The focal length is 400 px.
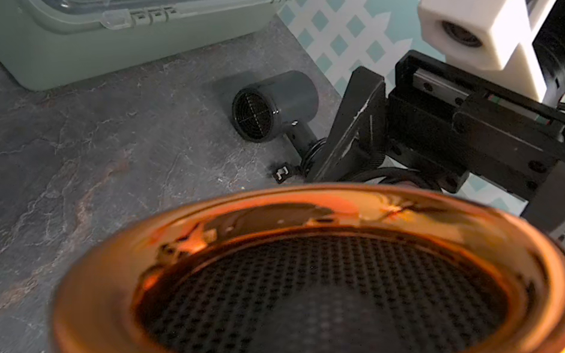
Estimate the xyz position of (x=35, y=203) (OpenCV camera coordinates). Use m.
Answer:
(-0.197, 0.019, 0.352)

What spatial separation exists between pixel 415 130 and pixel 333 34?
1.981 feet

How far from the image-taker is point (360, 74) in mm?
224

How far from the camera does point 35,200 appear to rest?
353 millimetres

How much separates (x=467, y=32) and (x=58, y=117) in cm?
38.2

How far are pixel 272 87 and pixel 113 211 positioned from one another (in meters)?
0.236

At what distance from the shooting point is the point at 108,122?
43.2cm

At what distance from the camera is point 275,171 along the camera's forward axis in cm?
53.9

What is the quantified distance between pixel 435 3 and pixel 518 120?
0.086 meters

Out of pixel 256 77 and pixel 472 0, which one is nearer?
pixel 472 0

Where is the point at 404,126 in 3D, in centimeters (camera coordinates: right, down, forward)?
(7.4, -2.8, 23.2)

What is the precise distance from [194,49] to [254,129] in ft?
0.476

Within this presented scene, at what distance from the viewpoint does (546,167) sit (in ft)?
0.579

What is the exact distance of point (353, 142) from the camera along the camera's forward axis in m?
0.219

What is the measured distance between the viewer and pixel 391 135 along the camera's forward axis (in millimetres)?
238

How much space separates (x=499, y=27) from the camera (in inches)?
4.91

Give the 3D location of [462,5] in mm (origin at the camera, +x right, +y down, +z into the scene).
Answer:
(62, -55, 129)

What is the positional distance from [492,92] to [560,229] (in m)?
0.071

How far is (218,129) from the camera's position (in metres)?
0.518
